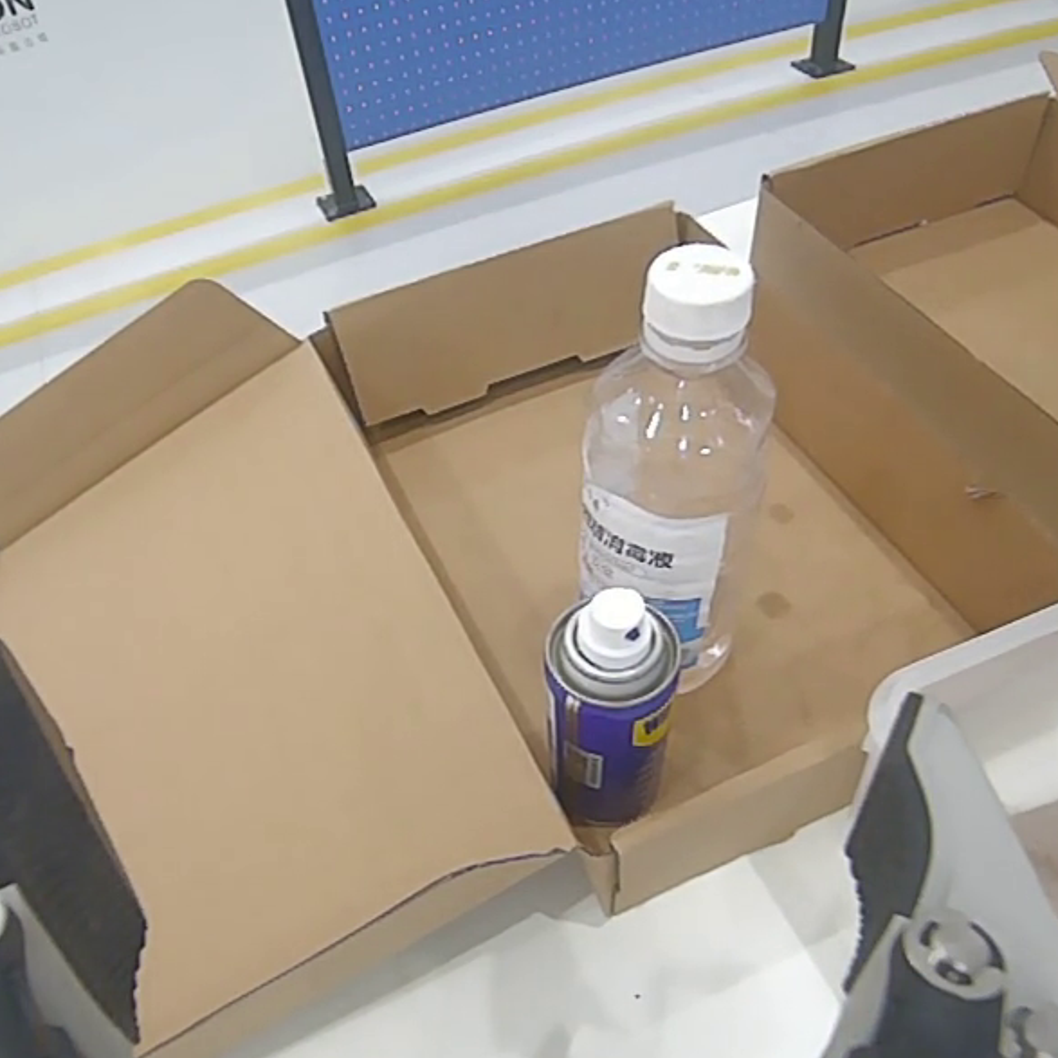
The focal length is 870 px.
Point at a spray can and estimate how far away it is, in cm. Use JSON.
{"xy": [611, 658], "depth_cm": 26.4}
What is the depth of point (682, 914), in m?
0.322
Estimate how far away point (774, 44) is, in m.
2.384
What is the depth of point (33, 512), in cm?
45.2
